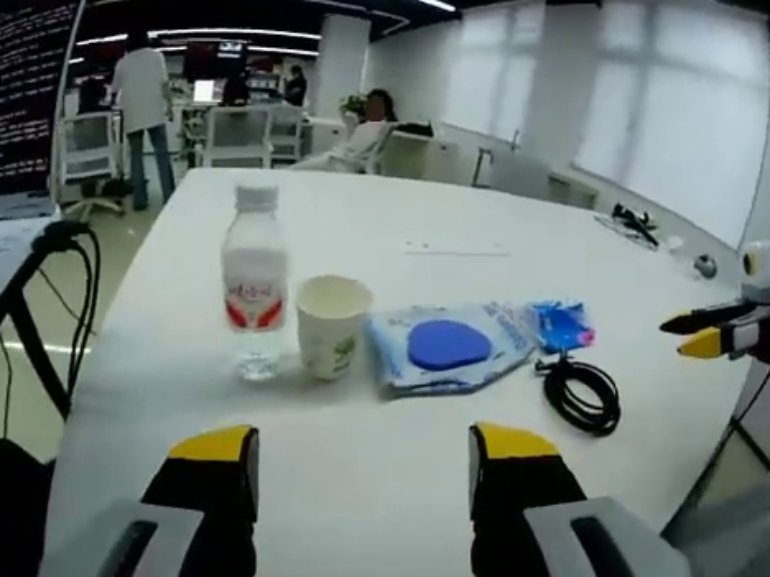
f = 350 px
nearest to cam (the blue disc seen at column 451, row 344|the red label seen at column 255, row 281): The red label
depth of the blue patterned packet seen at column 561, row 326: 46.8 centimetres
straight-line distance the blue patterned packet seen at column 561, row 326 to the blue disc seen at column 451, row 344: 21.8 centimetres
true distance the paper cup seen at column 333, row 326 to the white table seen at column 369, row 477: 12.6 centimetres
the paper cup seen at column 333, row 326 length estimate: 10.0 centimetres
